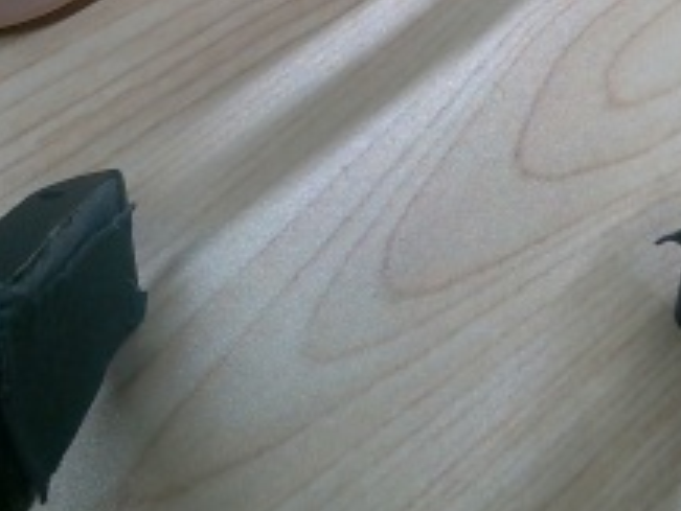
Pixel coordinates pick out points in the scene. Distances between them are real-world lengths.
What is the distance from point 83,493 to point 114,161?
0.050 meters

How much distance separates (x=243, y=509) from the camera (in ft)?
0.297

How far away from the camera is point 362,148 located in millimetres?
110

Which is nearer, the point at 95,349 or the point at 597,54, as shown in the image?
the point at 95,349

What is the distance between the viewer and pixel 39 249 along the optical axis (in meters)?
0.069

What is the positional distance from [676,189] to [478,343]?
42 mm

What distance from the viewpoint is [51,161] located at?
4.35 inches

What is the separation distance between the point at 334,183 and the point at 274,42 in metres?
0.030

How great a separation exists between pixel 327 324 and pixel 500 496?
0.108 ft

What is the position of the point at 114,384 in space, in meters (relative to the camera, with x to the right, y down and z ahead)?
(-0.032, 0.018, 0.097)

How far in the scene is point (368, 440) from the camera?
0.306 feet

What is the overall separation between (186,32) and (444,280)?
2.49 inches

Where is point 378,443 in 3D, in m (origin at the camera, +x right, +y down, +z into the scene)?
(0.005, 0.025, 0.093)

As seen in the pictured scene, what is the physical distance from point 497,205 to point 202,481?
0.192 ft

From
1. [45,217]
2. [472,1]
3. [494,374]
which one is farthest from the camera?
[472,1]

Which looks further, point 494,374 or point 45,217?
point 494,374

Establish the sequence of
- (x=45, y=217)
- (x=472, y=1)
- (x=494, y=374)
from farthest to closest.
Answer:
(x=472, y=1) > (x=494, y=374) > (x=45, y=217)

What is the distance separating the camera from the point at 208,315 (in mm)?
100

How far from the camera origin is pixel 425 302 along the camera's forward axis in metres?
0.100

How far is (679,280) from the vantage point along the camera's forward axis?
0.100 meters

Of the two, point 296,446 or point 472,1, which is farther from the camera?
point 472,1

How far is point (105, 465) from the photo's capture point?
0.093 meters

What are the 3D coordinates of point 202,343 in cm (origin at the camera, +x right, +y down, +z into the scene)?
(-2.0, 1.2, 9.9)
